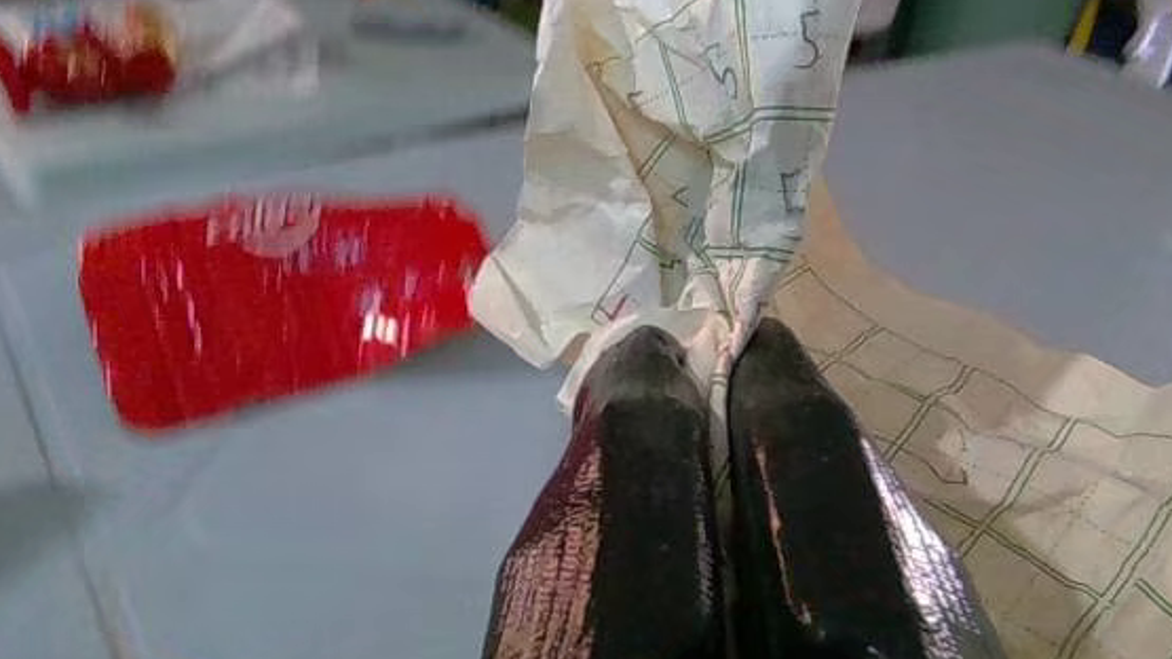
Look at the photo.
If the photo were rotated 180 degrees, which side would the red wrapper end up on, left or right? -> Right
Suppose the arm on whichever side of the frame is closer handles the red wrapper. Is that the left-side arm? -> Yes
